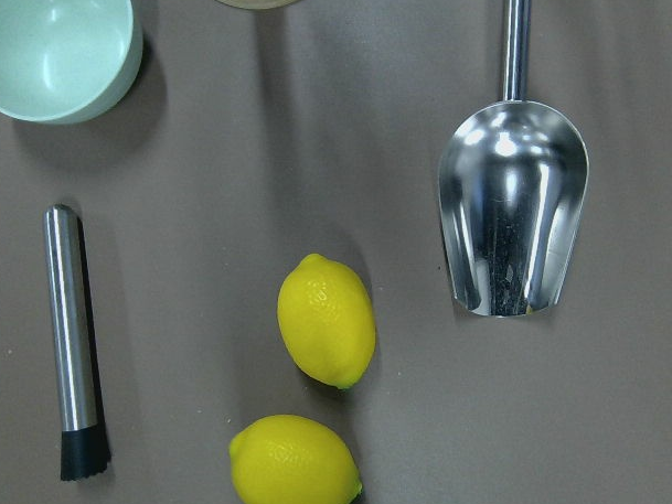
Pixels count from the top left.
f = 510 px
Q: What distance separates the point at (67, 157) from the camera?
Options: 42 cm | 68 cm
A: 42 cm
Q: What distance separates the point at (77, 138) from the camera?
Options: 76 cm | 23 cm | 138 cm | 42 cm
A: 42 cm
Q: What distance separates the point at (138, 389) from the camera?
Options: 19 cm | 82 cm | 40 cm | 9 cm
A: 40 cm
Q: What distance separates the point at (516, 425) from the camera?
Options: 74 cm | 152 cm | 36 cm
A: 36 cm
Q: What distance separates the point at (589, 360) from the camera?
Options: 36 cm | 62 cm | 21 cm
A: 36 cm
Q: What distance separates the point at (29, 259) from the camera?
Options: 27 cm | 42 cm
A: 42 cm
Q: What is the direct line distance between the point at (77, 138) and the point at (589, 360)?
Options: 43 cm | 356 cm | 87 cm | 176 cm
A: 43 cm
